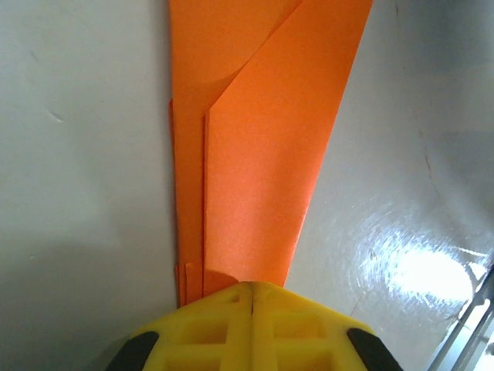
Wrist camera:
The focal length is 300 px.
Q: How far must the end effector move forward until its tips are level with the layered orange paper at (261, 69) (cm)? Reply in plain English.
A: Approximately 2.2 centimeters.
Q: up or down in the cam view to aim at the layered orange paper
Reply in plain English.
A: Move the hand up.
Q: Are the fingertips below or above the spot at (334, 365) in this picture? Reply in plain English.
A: In the picture, the fingertips are above the spot at (334, 365).
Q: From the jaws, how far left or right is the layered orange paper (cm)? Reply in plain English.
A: Close to 0.2 centimeters right.
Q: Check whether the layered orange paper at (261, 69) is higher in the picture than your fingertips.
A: Yes.
